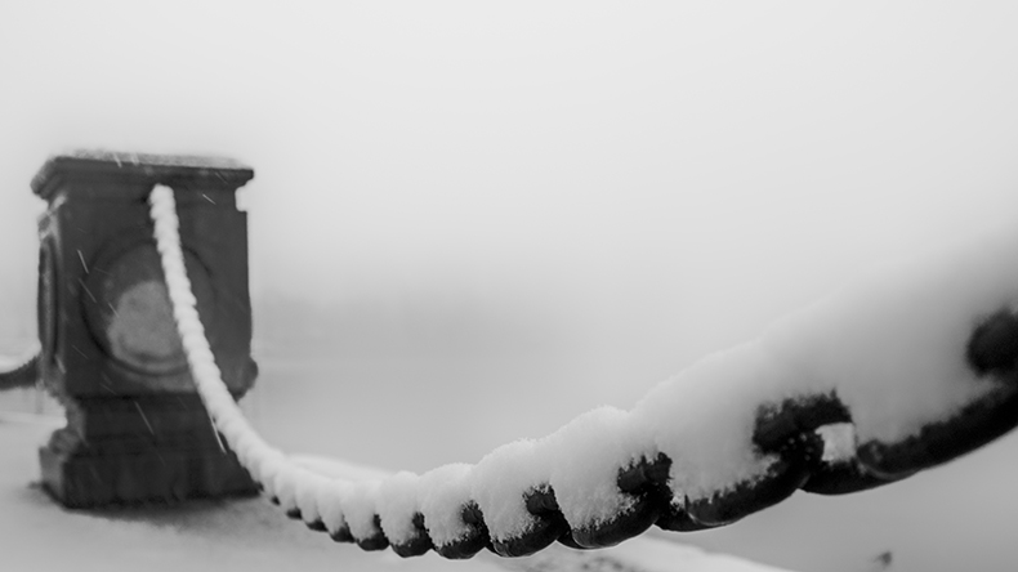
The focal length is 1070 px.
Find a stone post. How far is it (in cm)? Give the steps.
Position in the image: (139, 327)
Edges: (135, 155), (139, 501)
Size in pixels = sqrt((139 - 135)**2 + (501 - 155)**2) = 346 px
Real size ~ 88.2 cm
Distance from the camera = focal length * real size / size in pixels = 1070 * 88.2 / 346 = 272.8 cm
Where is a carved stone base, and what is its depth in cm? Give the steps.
Position in the image: (139, 454)
Edges: (39, 454), (236, 459)
Size in pixels = sqrt((236 - 39)**2 + (459 - 454)**2) = 197 px
Real size ~ 51.0 cm
Distance from the camera = focal length * real size / size in pixels = 1070 * 51.0 / 197 = 277.0 cm
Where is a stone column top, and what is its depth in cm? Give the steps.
Position in the image: (139, 171)
Edges: (39, 171), (253, 171)
Size in pixels = 253 - 39 = 214 px
Real size ~ 53.8 cm
Distance from the camera = focal length * real size / size in pixels = 1070 * 53.8 / 214 = 269.0 cm
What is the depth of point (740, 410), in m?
1.02
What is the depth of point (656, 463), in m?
1.08
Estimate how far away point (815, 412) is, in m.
0.99
